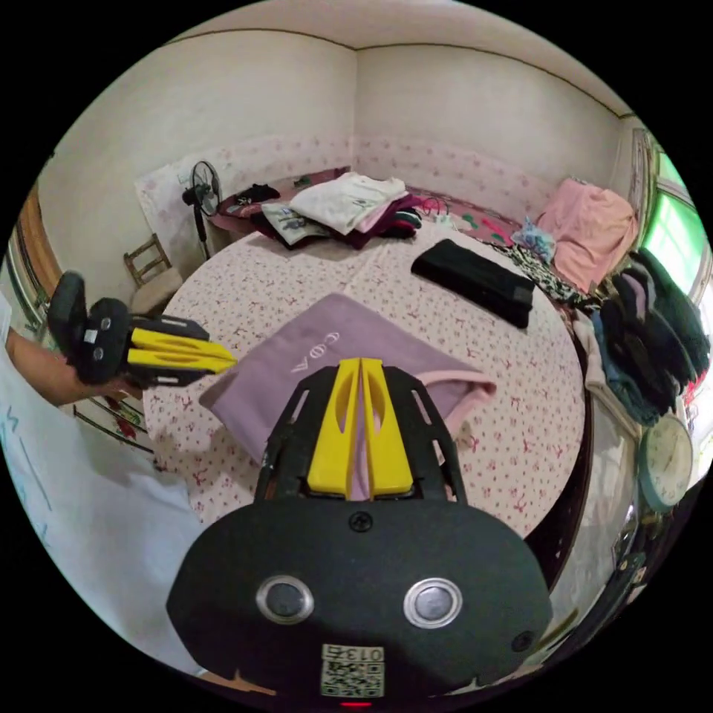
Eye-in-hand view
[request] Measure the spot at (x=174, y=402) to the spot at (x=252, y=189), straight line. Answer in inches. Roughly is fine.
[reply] 81 in
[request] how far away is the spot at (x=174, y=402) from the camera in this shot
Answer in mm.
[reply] 315 mm
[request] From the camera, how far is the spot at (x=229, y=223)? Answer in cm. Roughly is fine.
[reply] 133 cm
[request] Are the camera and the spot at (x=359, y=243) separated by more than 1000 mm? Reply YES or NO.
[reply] NO
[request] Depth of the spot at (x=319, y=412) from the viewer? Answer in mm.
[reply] 83 mm
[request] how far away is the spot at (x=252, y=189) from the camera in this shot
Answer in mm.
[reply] 1373 mm
